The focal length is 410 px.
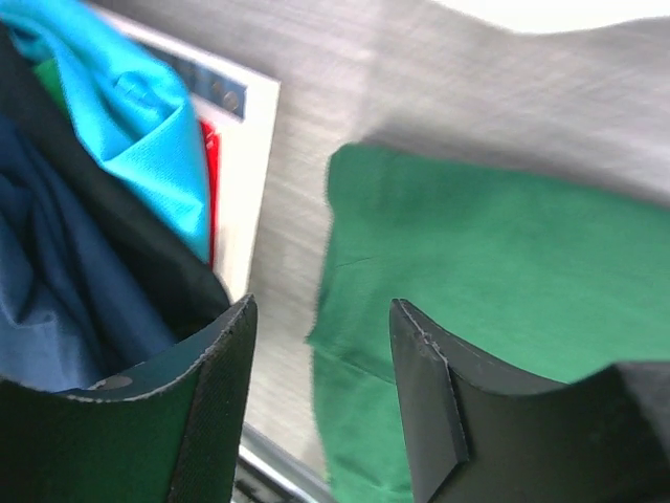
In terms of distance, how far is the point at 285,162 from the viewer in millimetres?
220

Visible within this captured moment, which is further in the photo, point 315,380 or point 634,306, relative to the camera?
point 315,380

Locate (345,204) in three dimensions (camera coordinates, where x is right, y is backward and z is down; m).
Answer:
(0.005, -0.208, -0.025)

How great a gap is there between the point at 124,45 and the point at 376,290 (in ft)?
0.558

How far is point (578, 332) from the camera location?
0.178 metres

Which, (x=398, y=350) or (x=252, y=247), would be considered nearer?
(x=398, y=350)

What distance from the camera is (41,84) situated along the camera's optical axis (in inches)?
7.07

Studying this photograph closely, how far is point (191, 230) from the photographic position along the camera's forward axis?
0.198 m

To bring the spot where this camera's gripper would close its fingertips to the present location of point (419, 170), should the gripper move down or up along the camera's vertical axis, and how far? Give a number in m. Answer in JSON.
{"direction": "up", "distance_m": 0.056}

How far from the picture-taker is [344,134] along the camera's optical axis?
19.6 cm

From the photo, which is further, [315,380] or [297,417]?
[297,417]

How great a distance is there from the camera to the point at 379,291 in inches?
8.72

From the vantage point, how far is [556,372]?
19.0 cm

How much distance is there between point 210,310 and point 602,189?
0.586 ft

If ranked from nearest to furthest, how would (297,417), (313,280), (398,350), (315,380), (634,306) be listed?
1. (398,350)
2. (634,306)
3. (313,280)
4. (315,380)
5. (297,417)

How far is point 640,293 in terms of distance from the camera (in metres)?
0.160

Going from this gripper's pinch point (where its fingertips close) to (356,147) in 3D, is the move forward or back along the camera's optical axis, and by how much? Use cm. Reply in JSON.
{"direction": "forward", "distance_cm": 4.4}

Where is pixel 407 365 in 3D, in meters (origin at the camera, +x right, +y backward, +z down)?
(0.020, -0.114, 0.031)

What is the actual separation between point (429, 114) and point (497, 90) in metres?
0.028

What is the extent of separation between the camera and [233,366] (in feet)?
0.347

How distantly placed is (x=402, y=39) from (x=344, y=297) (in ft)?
0.438

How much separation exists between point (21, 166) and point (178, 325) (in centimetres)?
9.5

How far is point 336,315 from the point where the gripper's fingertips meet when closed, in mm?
96

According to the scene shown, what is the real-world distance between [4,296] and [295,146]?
14.0 centimetres

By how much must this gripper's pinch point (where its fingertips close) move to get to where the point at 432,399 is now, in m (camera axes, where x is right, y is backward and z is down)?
(0.024, 0.061, 0.013)

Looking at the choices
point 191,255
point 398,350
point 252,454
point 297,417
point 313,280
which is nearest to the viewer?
point 398,350

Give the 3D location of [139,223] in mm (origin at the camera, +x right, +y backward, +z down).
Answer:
(-91, -189, -14)
